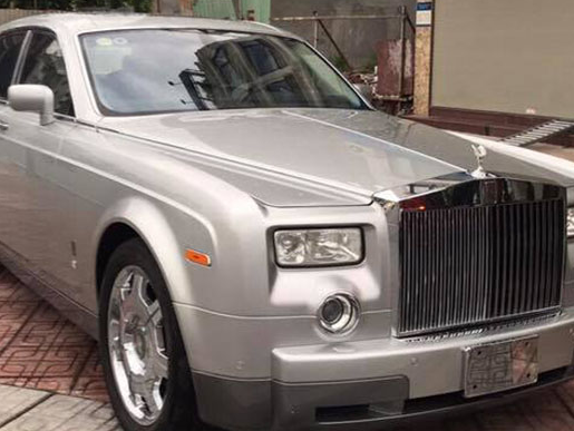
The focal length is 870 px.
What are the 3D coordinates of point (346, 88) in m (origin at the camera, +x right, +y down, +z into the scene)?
(0.35, -0.76, 5.22)

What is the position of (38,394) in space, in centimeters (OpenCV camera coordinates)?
(-119, 86, 413)

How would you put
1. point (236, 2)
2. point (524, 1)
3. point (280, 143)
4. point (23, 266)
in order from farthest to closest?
point (236, 2) → point (524, 1) → point (23, 266) → point (280, 143)

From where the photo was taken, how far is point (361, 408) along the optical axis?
9.98ft

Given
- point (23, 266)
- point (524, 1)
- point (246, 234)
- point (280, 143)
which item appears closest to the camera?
point (246, 234)

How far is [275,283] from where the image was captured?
2.92 metres

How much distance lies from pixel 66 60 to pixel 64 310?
4.21ft

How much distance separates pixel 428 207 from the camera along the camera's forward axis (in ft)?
9.95

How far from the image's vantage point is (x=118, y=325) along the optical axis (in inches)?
145

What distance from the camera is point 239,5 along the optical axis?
22.0 metres

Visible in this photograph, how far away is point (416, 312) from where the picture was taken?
3.07m

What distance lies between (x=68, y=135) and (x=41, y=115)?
0.35 metres

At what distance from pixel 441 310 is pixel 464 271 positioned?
0.55 ft

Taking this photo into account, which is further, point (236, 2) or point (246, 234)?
point (236, 2)

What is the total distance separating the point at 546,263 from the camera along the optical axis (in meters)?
3.36

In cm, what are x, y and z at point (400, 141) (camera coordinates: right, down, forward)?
(50, -33, 387)

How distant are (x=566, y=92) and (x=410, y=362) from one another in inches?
401

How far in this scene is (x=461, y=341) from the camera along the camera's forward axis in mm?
3102

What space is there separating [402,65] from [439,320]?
13150 mm

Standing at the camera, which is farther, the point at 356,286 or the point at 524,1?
the point at 524,1

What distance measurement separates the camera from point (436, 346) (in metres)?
3.04

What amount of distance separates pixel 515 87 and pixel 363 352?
10.8 m

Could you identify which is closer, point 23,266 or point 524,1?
point 23,266
